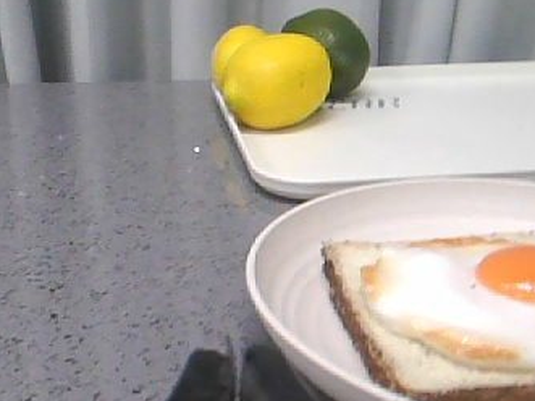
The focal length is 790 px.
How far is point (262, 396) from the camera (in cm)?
10.1
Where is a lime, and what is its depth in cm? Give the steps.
Pixel: (328, 25)
Endpoints: (309, 12), (358, 82)
Apparent size = √((358 - 309)² + (82 - 12)²) = 85 px
Physical size ≈ 6.6 cm
Depth = focal length · physical size / apparent size = 790 · 6.6 / 85 = 61.3 cm
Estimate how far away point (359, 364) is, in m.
0.28
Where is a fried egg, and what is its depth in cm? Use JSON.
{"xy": [493, 303], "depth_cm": 27.1}
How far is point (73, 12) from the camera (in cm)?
68.1
